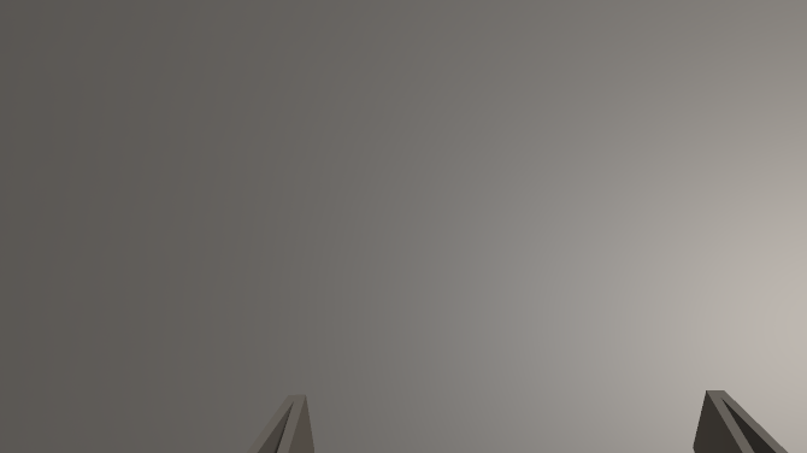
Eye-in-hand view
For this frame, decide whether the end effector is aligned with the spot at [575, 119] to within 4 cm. no
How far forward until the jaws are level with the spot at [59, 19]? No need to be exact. 34 cm
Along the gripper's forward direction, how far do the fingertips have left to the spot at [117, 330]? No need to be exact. 18 cm
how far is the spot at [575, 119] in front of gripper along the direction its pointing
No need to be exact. 24 cm
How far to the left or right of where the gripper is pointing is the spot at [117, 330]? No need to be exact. left 17 cm
